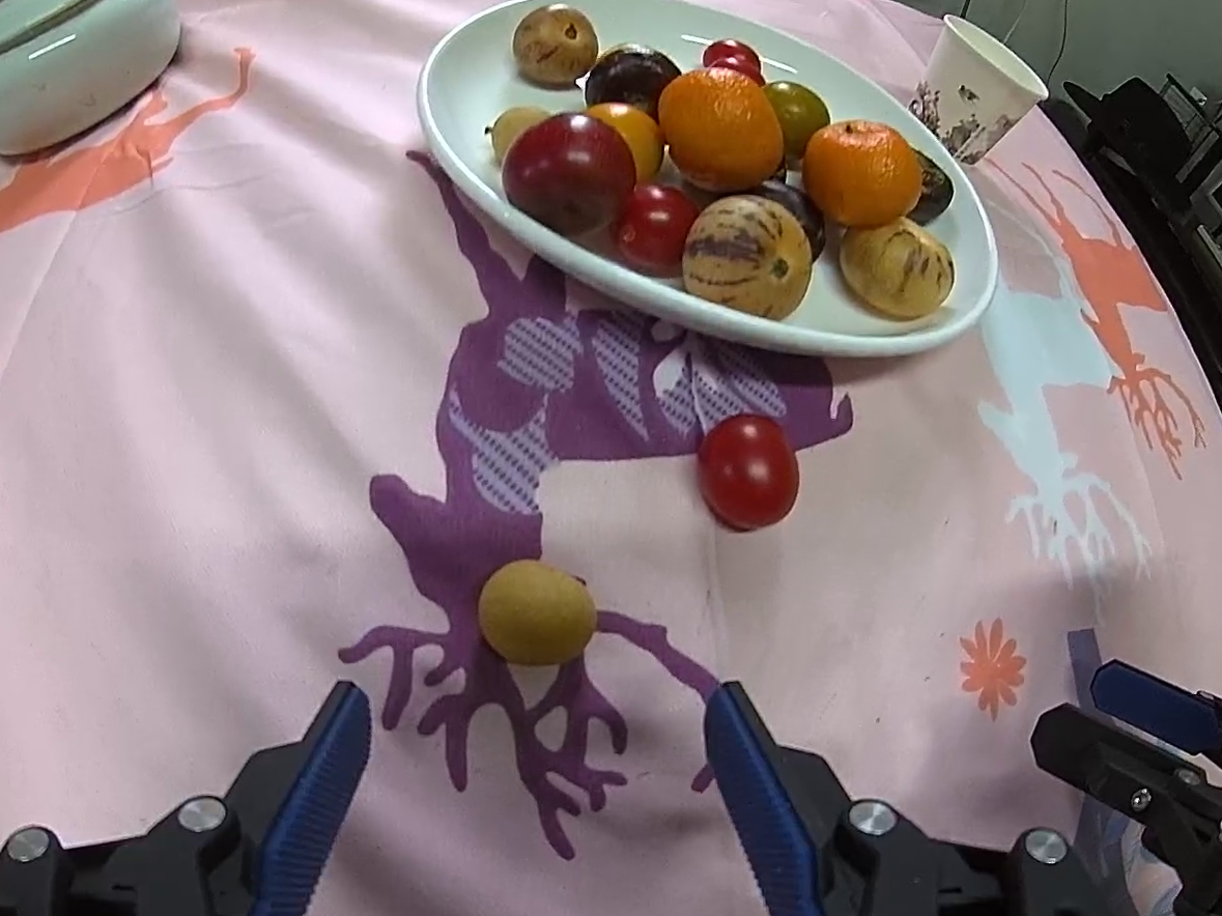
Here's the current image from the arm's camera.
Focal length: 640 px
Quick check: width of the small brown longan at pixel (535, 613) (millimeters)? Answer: About 29 mm across.
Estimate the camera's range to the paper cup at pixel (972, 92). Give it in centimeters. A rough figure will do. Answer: 22 cm.
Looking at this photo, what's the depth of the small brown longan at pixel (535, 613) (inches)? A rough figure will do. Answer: It's 6 in away.
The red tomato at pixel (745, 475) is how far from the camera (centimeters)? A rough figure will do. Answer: I'd say 16 cm.
